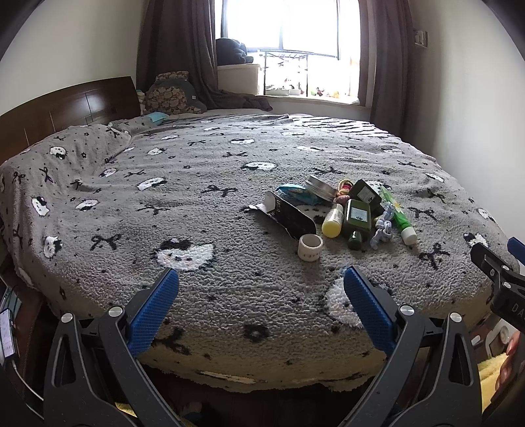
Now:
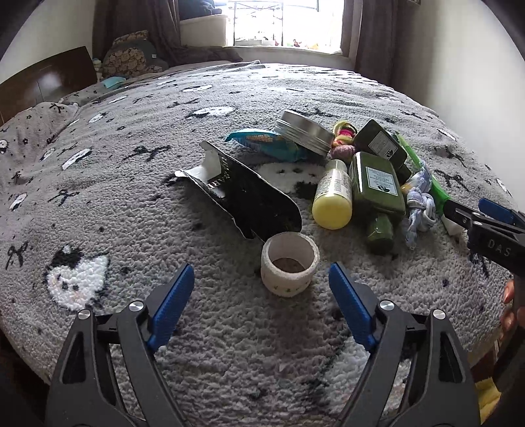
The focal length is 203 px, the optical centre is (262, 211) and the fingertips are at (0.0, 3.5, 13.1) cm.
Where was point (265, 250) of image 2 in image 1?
[300, 239]
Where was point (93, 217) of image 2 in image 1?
[194, 224]
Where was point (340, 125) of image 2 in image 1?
[342, 182]
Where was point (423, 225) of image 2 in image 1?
[383, 237]
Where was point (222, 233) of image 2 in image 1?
[279, 236]
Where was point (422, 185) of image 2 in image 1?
[385, 216]
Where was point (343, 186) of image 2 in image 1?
[337, 217]
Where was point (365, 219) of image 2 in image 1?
[349, 233]
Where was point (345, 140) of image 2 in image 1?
[344, 192]
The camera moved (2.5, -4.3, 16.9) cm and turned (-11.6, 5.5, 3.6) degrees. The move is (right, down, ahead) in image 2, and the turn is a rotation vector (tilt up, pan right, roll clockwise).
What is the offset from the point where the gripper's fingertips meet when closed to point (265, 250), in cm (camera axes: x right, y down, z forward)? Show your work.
In image 1: (300, 239)
Lens distortion: small
Corrected for the turn = (300, 239) rotated by (11.6, -5.5, -3.6) degrees = (280, 196)
Disparity in y = 196 - 250 = -54 px
Pixels from centre = 196 - 211 = -15 px
Depth = (focal length * move down - pixels from centre * move ahead) / disparity = (203 * (-4.3) - (-15) * 16.9) / (-54) = (-872.9 - (-253.5)) / (-54) = -619.4 / (-54) = 11.5 cm
Right of the camera = (x - centre x) * depth / focal length = (265 - 262) * 11.5 / 203 = 0.2 cm
Down from the camera = (y - centre y) * depth / focal length = (250 - 211) * 11.5 / 203 = 2.2 cm
From the fingertips = (right, down, depth) - fingertips = (0.2, 2.2, 11.5) - (0.0, 3.5, 13.1) = (0.2, -1.3, -1.6) cm
If I closed now, would that point be between the fingertips? maybe
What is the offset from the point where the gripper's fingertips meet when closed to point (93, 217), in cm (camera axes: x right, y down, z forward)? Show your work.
In image 1: (194, 224)
Lens distortion: too large to triangulate
Depth by eye: about 15.8 cm
Right of the camera: about -17.9 cm
Down from the camera: about 0.6 cm
From the fingertips = (right, down, depth) - fingertips = (-17.9, 0.6, 15.8) - (0.0, 3.5, 13.1) = (-17.9, -2.9, 2.7) cm
If I closed now, would that point be between the fingertips? no
